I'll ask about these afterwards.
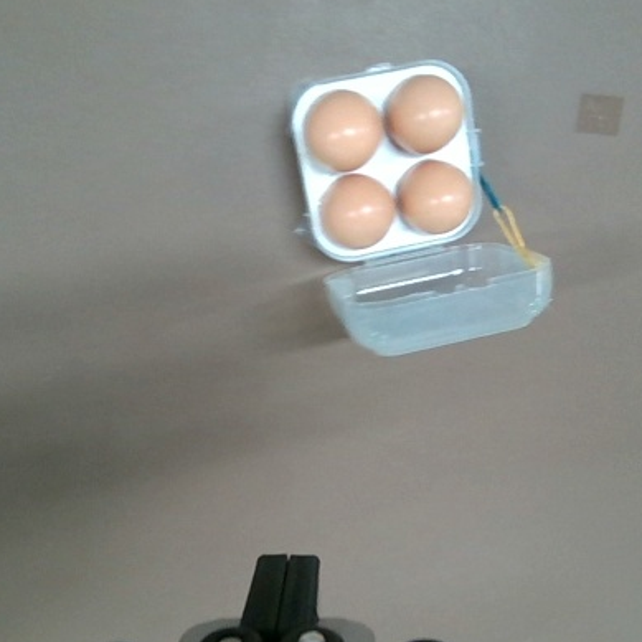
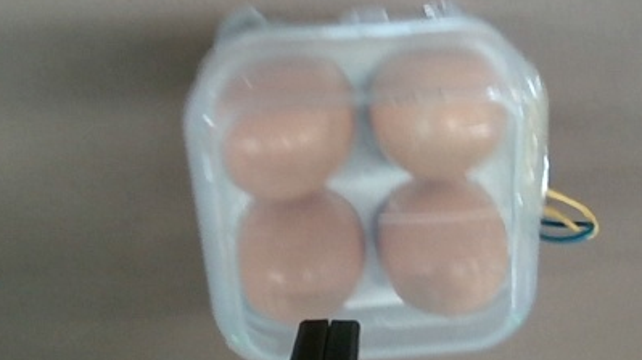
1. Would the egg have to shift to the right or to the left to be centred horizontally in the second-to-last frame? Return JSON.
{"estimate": "left"}
